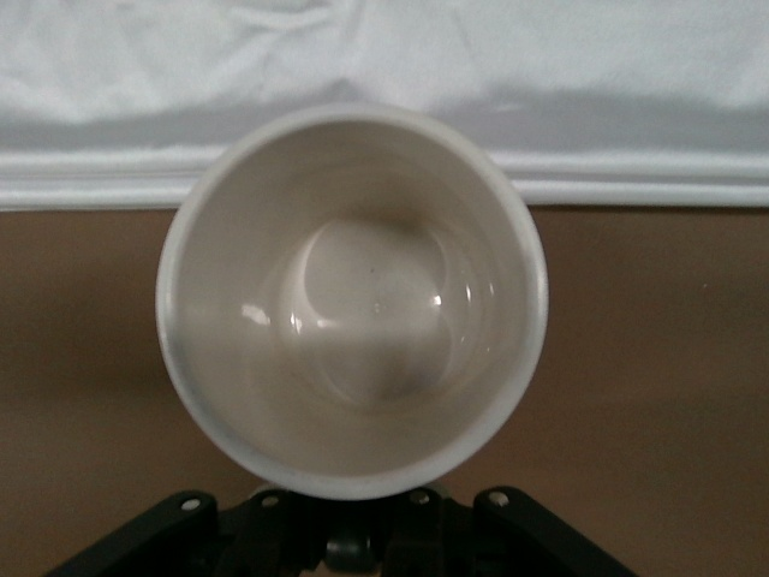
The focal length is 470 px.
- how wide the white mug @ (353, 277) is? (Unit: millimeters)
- 96 millimeters
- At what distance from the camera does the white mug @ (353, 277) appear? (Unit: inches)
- 7.4 inches
